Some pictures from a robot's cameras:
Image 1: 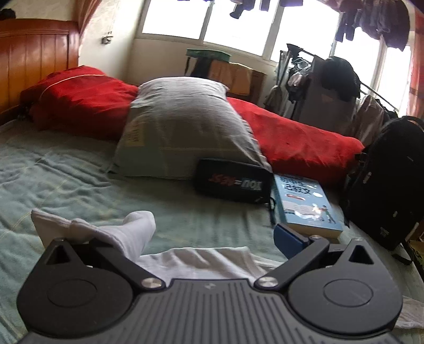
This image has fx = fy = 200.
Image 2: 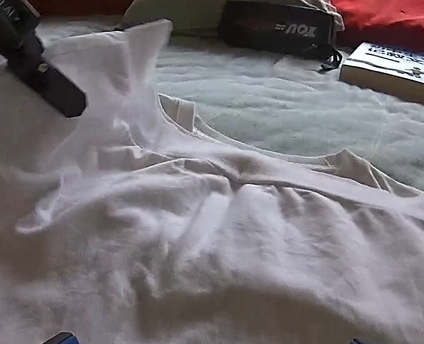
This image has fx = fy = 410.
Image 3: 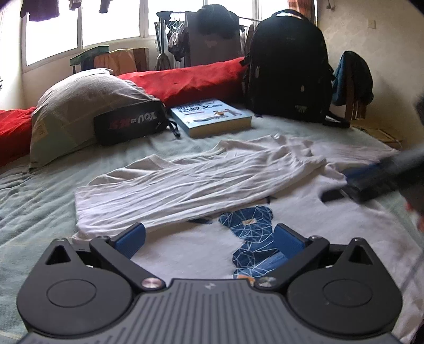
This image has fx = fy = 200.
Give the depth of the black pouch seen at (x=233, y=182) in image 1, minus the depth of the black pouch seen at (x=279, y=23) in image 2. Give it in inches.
-8.5 in
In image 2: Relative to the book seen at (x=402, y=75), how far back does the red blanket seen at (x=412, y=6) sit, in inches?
About 11.4 in
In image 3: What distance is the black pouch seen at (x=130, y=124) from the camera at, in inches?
About 19.0 in
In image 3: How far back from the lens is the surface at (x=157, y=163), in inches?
About 13.9 in
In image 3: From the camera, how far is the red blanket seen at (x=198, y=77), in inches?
About 31.4 in
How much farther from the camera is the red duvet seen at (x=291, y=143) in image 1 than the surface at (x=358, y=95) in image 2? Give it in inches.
8.0 in
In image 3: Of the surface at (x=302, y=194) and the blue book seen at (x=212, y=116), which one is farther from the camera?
The blue book seen at (x=212, y=116)
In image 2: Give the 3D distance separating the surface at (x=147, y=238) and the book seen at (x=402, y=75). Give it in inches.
About 20.3 in
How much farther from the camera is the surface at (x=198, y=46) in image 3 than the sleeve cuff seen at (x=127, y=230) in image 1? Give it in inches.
54.1 in
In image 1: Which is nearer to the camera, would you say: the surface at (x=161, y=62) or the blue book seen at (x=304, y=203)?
The blue book seen at (x=304, y=203)
